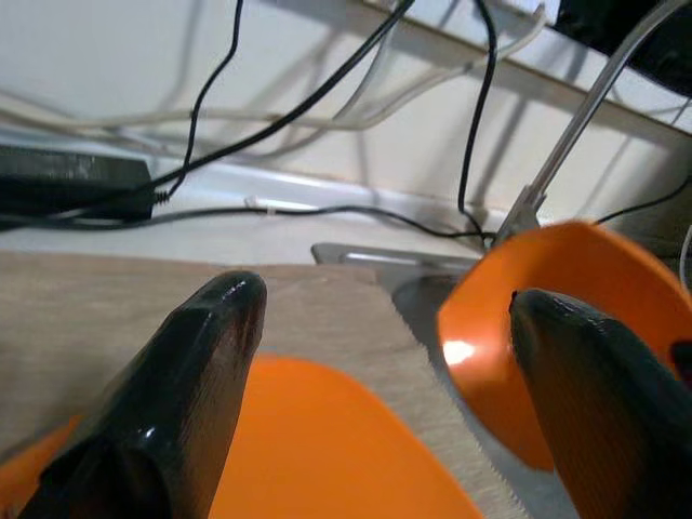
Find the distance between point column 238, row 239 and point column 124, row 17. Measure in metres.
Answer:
0.185
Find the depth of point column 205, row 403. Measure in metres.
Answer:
0.066
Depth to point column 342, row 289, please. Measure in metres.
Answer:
0.349
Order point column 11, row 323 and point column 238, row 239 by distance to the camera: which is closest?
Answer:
point column 11, row 323
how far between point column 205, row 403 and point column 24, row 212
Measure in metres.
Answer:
0.316
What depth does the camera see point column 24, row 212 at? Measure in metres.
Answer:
0.300
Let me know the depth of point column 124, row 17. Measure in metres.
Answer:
0.319
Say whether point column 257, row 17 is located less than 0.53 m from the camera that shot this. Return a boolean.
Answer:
true
